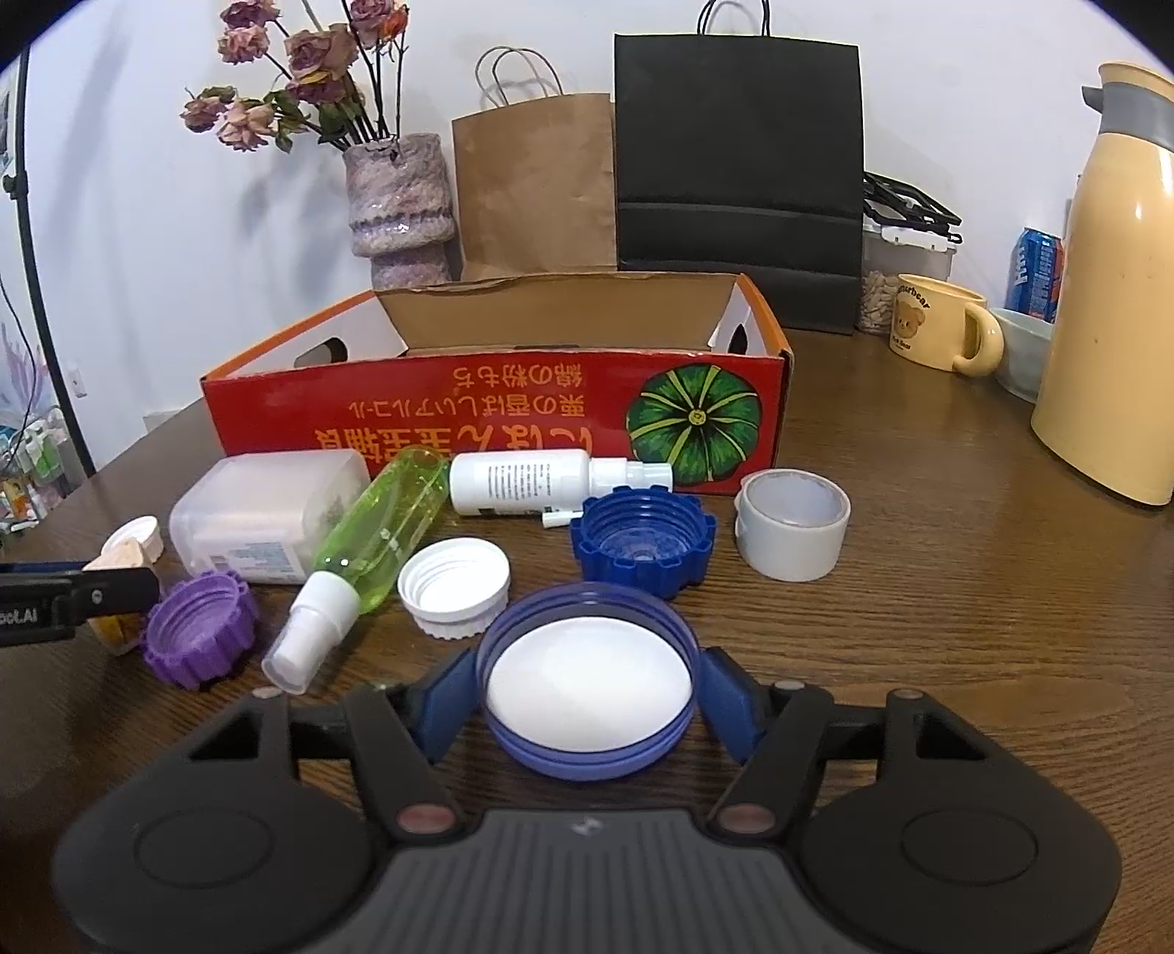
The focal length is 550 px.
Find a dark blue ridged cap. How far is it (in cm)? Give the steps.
Location: (650, 541)
Opposite edges: (571, 521), (710, 554)
Span in the image = sqrt((710 - 571)^2 + (554 - 521)^2) = 143 px
Physical span: about 5.4 cm
Depth = focal length * physical span / span in the image = 550 * 5.4 / 143 = 20.8 cm
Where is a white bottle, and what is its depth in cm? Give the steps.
Location: (495, 481)
Opposite edges: (451, 490), (672, 484)
Span in the image = sqrt((672 - 451)^2 + (490 - 484)^2) = 221 px
Physical span: about 9.7 cm
Depth = focal length * physical span / span in the image = 550 * 9.7 / 221 = 24.1 cm
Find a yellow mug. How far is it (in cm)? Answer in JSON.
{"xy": [943, 326], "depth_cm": 40.1}
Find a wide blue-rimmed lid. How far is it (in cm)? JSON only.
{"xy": [548, 614], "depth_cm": 15.8}
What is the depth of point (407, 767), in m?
0.067
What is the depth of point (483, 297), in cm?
43.8
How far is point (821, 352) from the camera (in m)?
0.453
